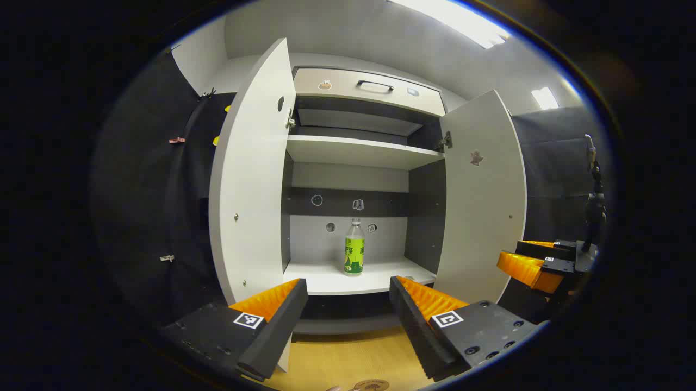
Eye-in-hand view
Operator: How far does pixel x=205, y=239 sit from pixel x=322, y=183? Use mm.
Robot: Roughly 711 mm.
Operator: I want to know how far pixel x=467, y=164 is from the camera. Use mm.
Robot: Looks like 375 mm.
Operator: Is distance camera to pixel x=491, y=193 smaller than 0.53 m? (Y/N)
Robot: Y
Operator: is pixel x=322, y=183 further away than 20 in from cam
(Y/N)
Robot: Y
